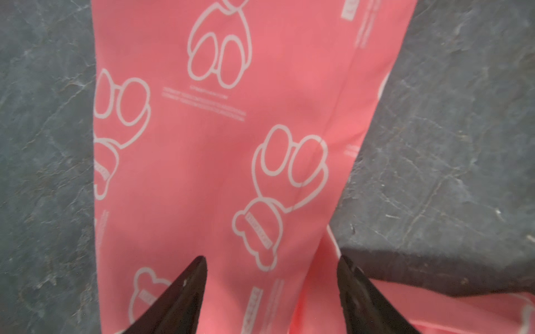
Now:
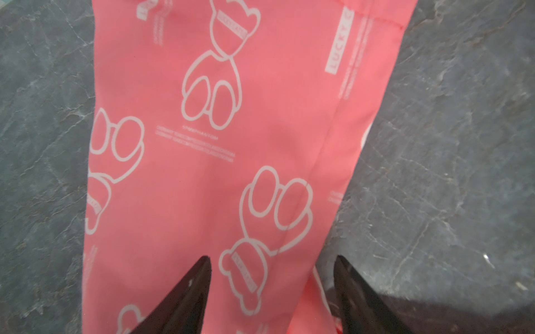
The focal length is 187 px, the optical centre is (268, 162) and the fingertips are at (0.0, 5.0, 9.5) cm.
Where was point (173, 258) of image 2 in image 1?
[186, 222]
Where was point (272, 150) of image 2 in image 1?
[284, 107]
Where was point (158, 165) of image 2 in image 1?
[166, 128]
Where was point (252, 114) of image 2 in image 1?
[263, 73]
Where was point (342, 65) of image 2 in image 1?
[360, 9]
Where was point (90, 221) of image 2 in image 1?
[99, 187]
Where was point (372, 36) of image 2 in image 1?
out of view
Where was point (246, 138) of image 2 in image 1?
[257, 98]
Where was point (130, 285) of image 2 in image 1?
[144, 247]
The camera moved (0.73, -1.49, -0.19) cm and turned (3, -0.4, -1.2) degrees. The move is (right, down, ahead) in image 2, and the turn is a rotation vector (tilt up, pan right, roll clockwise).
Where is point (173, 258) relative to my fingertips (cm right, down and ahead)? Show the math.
Same point in image 1: (186, 222)
Lens distortion: small
Corrected for the turn = (186, 222) rotated by (-3, 0.4, 1.2) degrees = (185, 231)
Disparity in y = 231 - 258 = -27 px
Pixels from centre = 231 - 162 = 69 px
Depth = (focal length * move down - pixels from centre * move ahead) / disparity = (187 * (-1.49) - 69 * (-0.19)) / (-27) = (-278.63 - (-13.11)) / (-27) = -265.52 / (-27) = 9.8 cm
Right of the camera ~ -5.0 cm
Down from the camera ~ 4.7 cm
Offset = (right, down, depth) - fingertips = (-5.0, 4.7, 9.8) - (0.0, 5.0, 9.5) = (-5.0, -0.3, 0.3) cm
If I closed now, would that point be between the fingertips? no
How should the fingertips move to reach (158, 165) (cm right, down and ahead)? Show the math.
Same point in image 1: (166, 128)
Lens distortion: small, but non-square pixels can throw off triangulation
Depth by eye ~ 11.2 cm
Right of the camera = (x - centre x) * depth / focal length = (158 - 268) * 11.2 / 187 = -6.6 cm
Down from the camera = (y - centre y) * depth / focal length = (165 - 162) * 11.2 / 187 = 0.2 cm
Offset = (right, down, depth) - fingertips = (-6.6, 0.2, 11.2) - (0.0, 5.0, 9.5) = (-6.6, -4.8, 1.7) cm
If I closed now, would that point be between the fingertips? no
